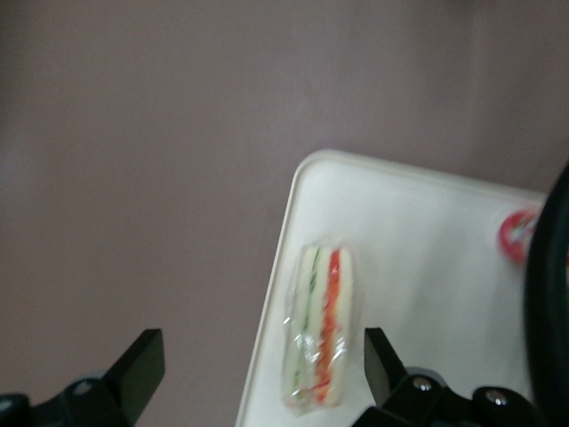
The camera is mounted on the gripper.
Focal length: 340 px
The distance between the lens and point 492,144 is 32.0 cm.
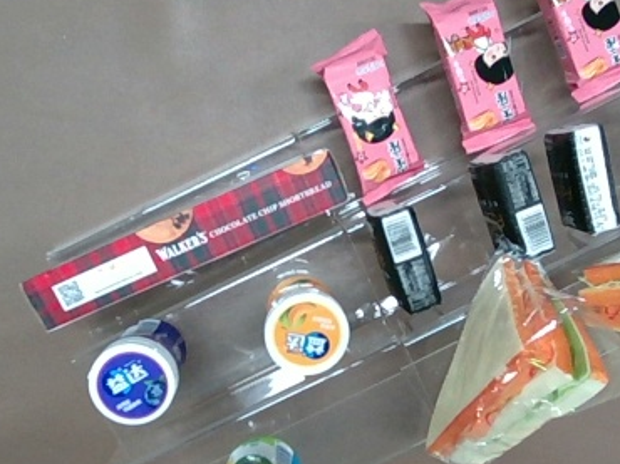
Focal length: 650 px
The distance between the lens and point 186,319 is 56.2 cm.
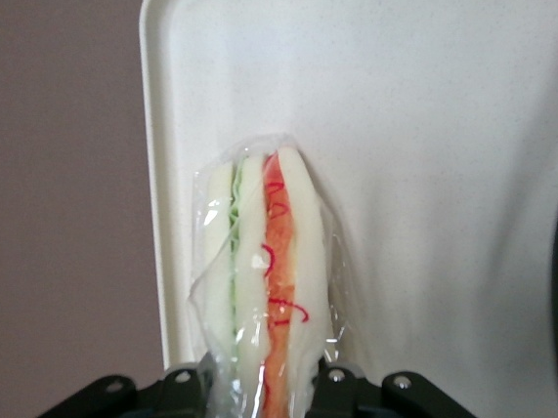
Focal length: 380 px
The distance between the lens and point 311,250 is 14.5 cm.
